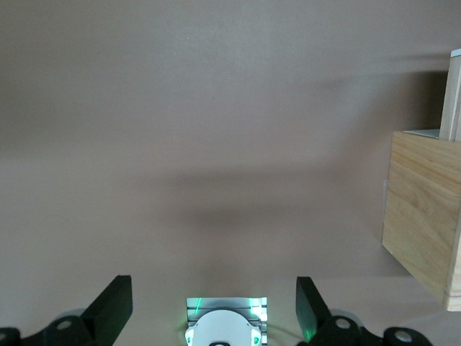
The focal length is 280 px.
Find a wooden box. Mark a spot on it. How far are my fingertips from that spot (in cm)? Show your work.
Where the fingertips would meet: pixel (215, 281), depth: about 16.4 cm
Wooden box: pixel (421, 231), depth: about 43.7 cm
Ahead = object depth - fingertip depth = 43.7 - 16.4 = 27.3 cm
Right of the fingertips: about 30.9 cm
Down from the fingertips: about 2.4 cm
Total distance = sqrt(ahead^2 + right^2 + down^2) = sqrt(27.3^2 + 30.9^2 + 2.4^2) = 41.3 cm
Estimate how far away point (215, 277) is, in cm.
59.9
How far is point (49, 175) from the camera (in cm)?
53.4
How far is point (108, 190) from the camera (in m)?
0.54
